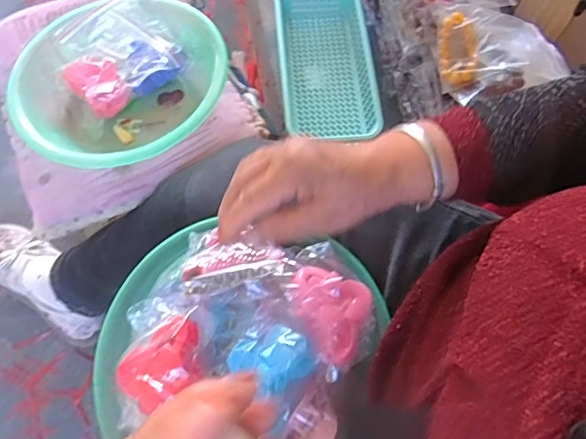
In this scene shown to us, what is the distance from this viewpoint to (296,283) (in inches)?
16.70

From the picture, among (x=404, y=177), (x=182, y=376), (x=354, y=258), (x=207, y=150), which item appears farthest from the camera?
(x=207, y=150)

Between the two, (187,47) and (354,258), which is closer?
(354,258)

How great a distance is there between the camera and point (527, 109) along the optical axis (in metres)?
0.357

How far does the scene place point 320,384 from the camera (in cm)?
43.1

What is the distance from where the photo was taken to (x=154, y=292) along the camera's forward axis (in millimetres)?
450

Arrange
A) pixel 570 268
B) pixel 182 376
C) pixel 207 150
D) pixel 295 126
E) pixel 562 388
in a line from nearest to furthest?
pixel 562 388 → pixel 570 268 → pixel 182 376 → pixel 207 150 → pixel 295 126

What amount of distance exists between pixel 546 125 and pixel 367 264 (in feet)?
0.627

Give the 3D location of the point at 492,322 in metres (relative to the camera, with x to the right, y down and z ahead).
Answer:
(0.107, 0.053, 0.279)

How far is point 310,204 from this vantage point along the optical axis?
33.7 cm

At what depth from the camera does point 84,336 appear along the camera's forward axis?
2.474 ft

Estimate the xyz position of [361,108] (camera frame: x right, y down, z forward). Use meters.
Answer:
(0.101, -0.164, 0.717)

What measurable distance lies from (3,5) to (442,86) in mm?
924

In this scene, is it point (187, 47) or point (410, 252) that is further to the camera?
point (187, 47)

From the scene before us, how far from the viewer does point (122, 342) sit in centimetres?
43.2

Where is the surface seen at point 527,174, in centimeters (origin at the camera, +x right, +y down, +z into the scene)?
(16.6, -3.3, 35.4)

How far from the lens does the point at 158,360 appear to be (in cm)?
40.4

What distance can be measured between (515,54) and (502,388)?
45.3cm

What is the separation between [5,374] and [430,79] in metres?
0.726

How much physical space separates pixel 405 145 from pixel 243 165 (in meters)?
0.117

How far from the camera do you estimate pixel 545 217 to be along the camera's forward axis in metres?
0.294

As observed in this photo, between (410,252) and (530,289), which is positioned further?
(410,252)

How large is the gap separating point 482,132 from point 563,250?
115 mm
